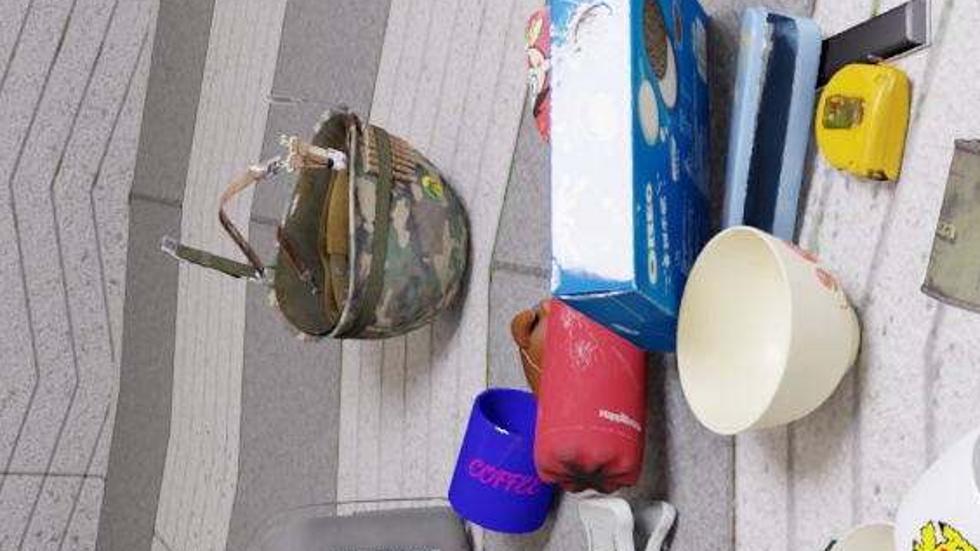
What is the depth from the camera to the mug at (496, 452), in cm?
124.1
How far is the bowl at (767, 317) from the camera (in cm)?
91.7
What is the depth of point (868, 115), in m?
0.893
